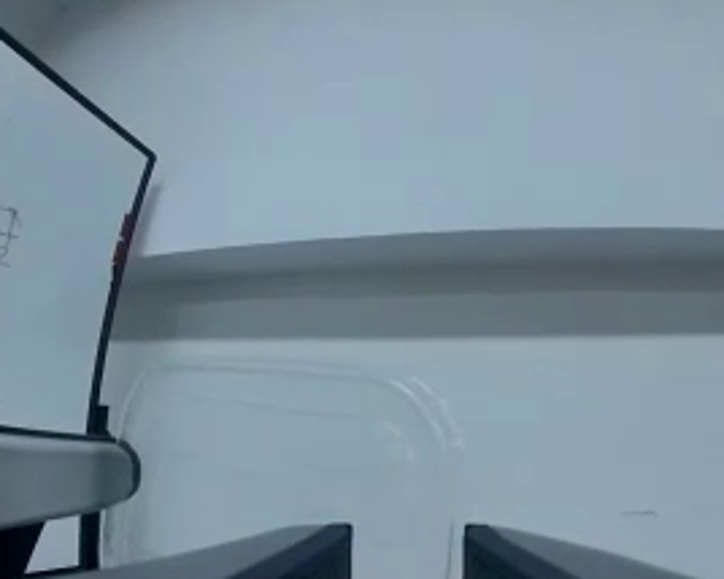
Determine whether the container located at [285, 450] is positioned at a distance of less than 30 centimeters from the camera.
no

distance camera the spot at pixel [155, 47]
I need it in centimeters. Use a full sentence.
From where the picture was taken, the spot at pixel [155, 47] is about 124.2 centimeters away.

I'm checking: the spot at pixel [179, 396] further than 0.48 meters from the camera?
yes

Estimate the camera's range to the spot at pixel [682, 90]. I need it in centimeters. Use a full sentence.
Looking through the camera, the spot at pixel [682, 90] is about 68.1 centimeters away.

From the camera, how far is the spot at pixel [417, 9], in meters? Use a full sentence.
The spot at pixel [417, 9] is at a depth of 0.953 meters.

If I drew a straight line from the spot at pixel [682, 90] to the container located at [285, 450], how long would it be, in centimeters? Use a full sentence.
A straight line from the spot at pixel [682, 90] to the container located at [285, 450] would be 114.2 centimeters long.

